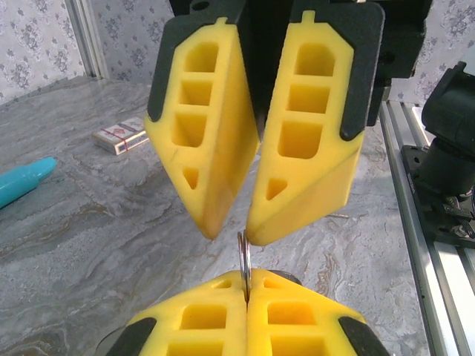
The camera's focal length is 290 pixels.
> Along the gripper's pointing direction, would the small box located at 126,135 lie beyond a 20 cm advance? Yes or no?
Yes.
> does the teal pen located at 20,179 fall within 80 cm of gripper tips
Yes or no?
Yes.
> Camera view: the small box located at 126,135 left or right of the gripper? Tell me briefly.
To line up with the small box located at 126,135, the gripper must shift left.
